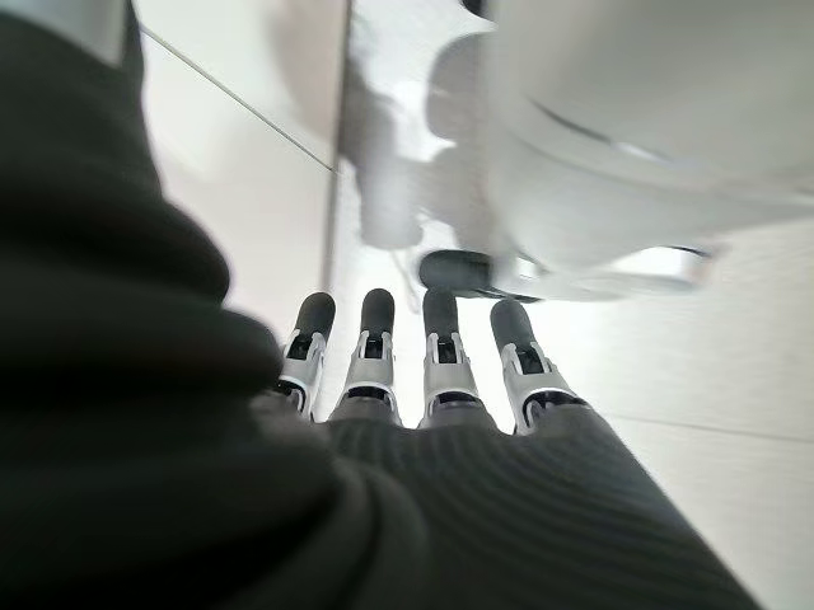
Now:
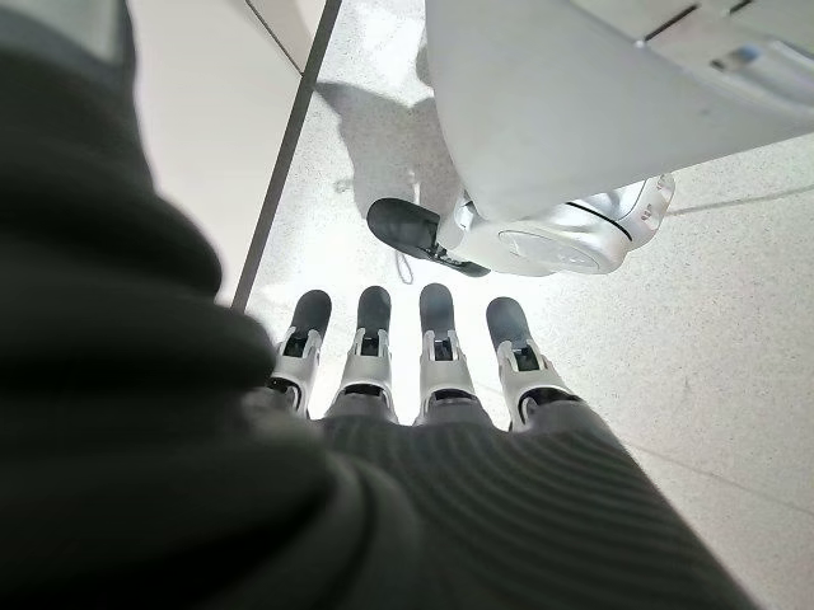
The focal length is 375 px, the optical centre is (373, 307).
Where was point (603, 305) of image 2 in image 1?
[699, 300]
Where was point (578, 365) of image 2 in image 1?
[693, 368]
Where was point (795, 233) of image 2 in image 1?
out of view
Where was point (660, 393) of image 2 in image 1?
[793, 374]
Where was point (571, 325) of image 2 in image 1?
[672, 329]
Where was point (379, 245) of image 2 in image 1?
hidden
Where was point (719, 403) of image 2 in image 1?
out of view
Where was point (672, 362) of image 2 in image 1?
[794, 339]
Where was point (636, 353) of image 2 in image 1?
[753, 340]
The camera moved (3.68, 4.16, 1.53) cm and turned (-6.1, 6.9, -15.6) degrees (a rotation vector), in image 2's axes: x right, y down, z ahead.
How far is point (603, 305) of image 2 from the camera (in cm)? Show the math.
In image 1: (699, 300)
Lens distortion: small
With the camera's turn undone = (699, 300) rotated by (6.1, -6.9, 15.6) degrees = (622, 337)
Disparity in y = 337 - 305 = 32 px
Pixels from centre = 337 - 307 = 30 px
Depth = (focal length × move down - pixels from centre × move ahead) / disparity = (375 × 4.16 - 30 × 1.53) / 32 = (1560 - 45.9) / 32 = 1514.1 / 32 = 47.3 cm
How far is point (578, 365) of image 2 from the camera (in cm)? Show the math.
In image 1: (693, 368)
Lens distortion: small
With the camera's turn undone = (693, 368) rotated by (6.1, -6.9, 15.6) degrees = (597, 394)
Disparity in y = 394 - 365 = 29 px
Pixels from centre = 394 - 307 = 87 px
Depth = (focal length × move down - pixels from centre × move ahead) / disparity = (375 × 4.16 - 87 × 1.53) / 29 = (1560 - 133.11) / 29 = 1426.89 / 29 = 49.2 cm
